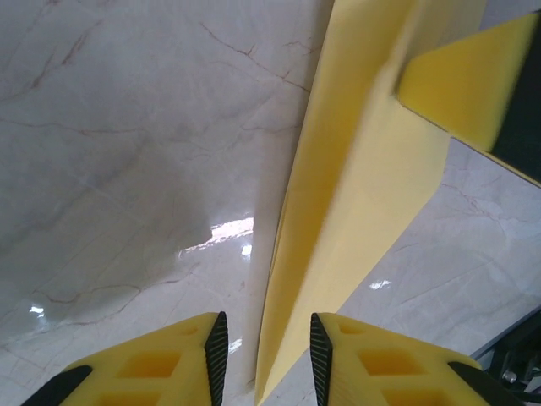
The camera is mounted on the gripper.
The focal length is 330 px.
Given the spot at (27, 52) and the folded sheet near (355, 203), the farther one from the lens is the folded sheet near (355, 203).
Seen from the camera, the spot at (292, 68) lies at a depth of 109 mm.
distance from the folded sheet near (355, 203) to the spot at (168, 305) is roughly 82 mm
The spot at (125, 37) appears at a camera distance of 82 mm.
A straight line from the spot at (169, 309) to the spot at (125, 37) would be 83 mm long.
